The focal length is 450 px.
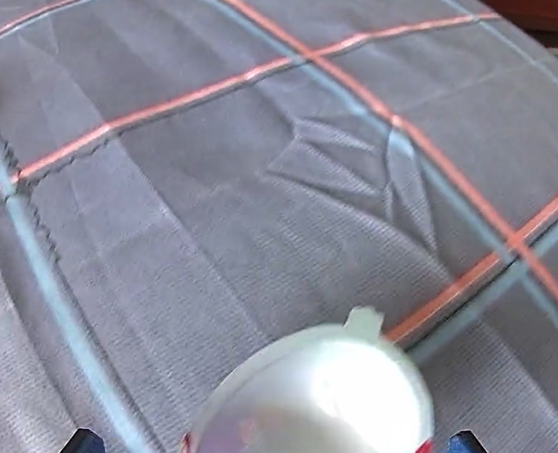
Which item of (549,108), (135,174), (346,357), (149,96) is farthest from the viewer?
(549,108)

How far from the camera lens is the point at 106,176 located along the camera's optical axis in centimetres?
18.3

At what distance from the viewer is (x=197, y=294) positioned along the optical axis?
0.509ft

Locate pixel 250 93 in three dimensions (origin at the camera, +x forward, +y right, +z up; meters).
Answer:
(0.221, -0.014, 0.068)

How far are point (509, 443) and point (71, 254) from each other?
0.586ft

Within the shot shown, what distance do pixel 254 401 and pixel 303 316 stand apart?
4.3cm

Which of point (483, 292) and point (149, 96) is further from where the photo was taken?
point (149, 96)

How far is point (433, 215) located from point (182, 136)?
0.378ft

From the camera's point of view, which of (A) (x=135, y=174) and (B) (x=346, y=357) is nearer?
(B) (x=346, y=357)

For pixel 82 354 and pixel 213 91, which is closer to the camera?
pixel 82 354

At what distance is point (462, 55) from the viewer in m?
0.265

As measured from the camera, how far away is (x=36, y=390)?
0.129 metres

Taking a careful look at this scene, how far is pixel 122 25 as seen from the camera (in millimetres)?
257

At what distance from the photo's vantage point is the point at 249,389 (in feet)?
0.383

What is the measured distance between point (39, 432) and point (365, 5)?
0.313 metres

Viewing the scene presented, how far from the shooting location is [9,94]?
217 millimetres

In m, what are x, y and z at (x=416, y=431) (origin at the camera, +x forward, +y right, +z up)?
(0.108, 0.038, -0.054)

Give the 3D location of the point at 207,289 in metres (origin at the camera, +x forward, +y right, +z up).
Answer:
(0.156, -0.025, -0.022)

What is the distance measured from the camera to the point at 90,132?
0.652 ft

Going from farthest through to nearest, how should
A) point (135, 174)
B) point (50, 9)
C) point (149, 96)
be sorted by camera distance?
point (50, 9) > point (149, 96) > point (135, 174)

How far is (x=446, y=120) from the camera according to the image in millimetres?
222

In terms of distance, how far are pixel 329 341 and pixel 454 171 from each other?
0.402ft

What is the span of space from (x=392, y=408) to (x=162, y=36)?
23.8 centimetres
